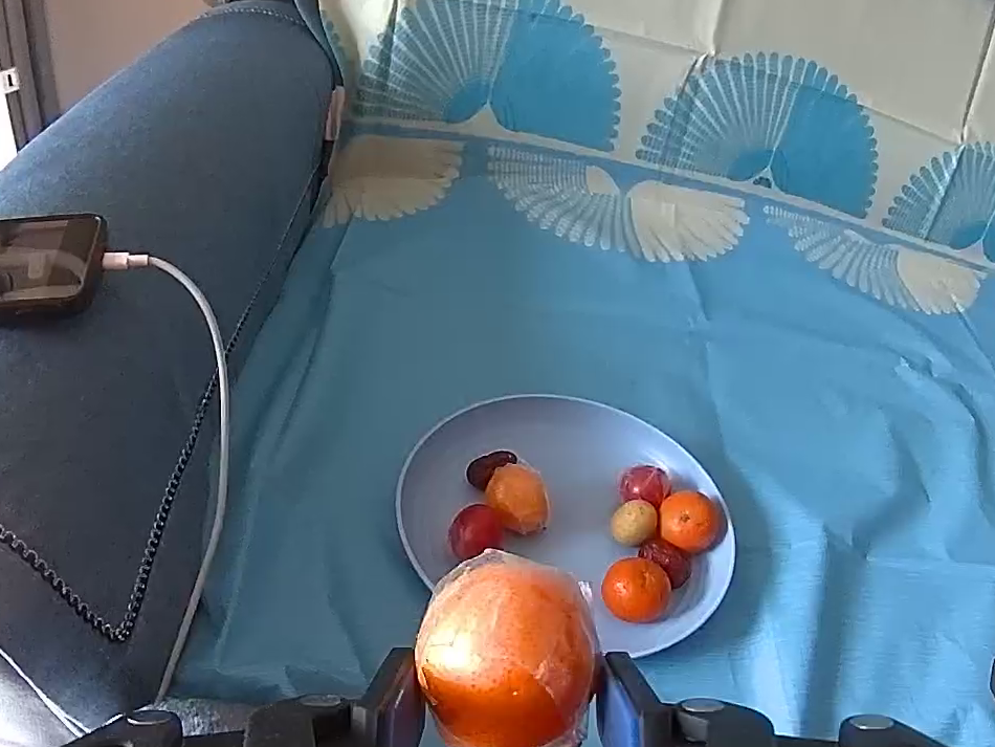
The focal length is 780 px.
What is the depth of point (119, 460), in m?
0.331
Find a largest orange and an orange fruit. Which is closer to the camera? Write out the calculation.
Largest orange: at (505, 647), depth ~ 13.0 cm
Orange fruit: at (633, 586), depth ~ 41.1 cm
Compare the depths: 13.0 < 41.1
Answer: largest orange
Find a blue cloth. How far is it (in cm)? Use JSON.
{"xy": [924, 477], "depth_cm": 54.8}
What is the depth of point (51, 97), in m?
0.869
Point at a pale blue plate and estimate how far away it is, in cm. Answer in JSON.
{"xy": [580, 444], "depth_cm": 50.4}
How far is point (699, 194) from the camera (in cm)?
76.7
